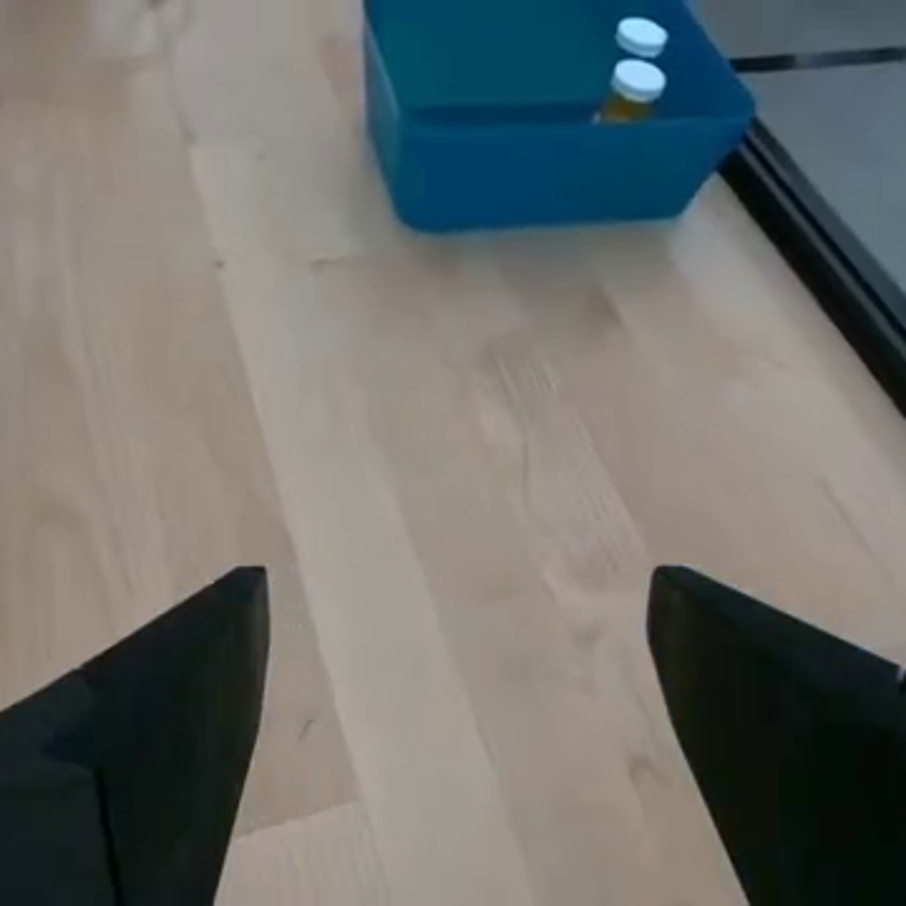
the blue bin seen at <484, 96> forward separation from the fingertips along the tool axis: 43.5 cm
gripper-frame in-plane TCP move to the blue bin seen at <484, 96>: 5.2 cm right, then 8.7 cm up
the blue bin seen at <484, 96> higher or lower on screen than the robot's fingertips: higher
